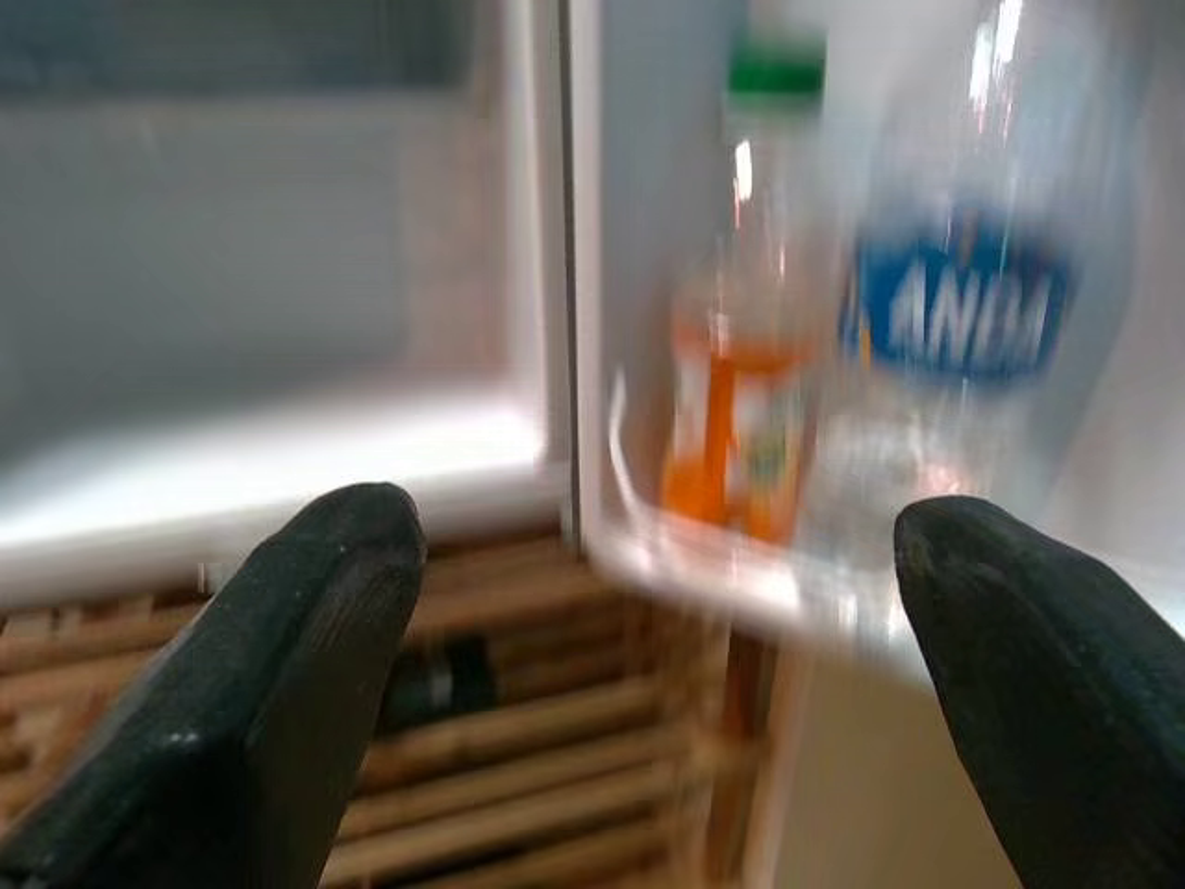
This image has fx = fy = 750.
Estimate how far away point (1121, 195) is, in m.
0.212
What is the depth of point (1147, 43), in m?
0.192
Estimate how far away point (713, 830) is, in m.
0.577
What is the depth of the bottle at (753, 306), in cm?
24.8
